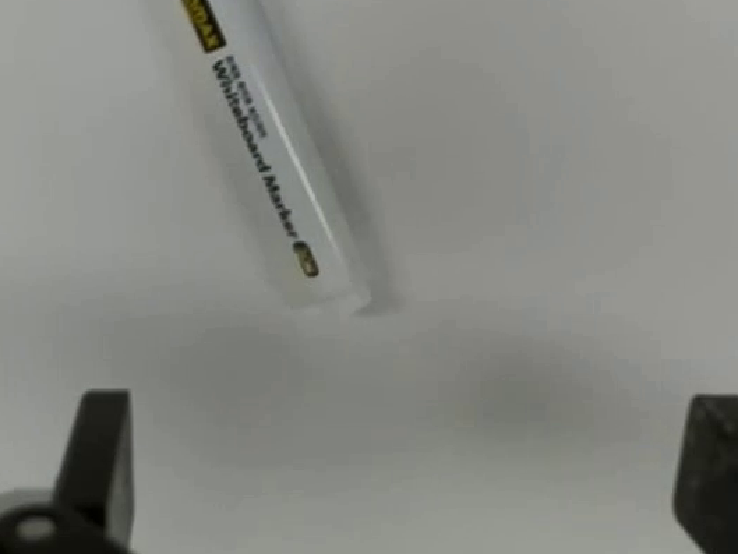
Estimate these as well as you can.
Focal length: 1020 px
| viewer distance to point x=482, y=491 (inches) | 10.8 |
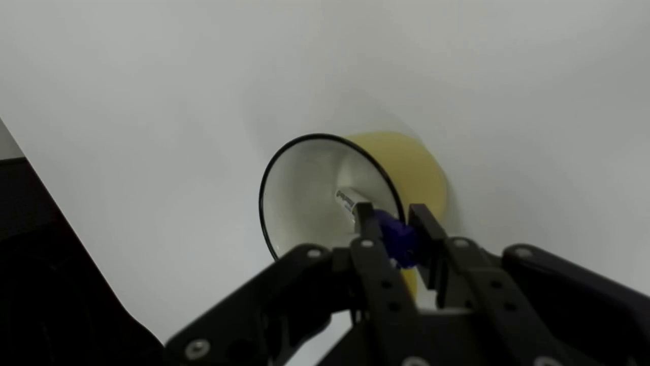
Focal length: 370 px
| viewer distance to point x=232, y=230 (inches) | 14.4 |
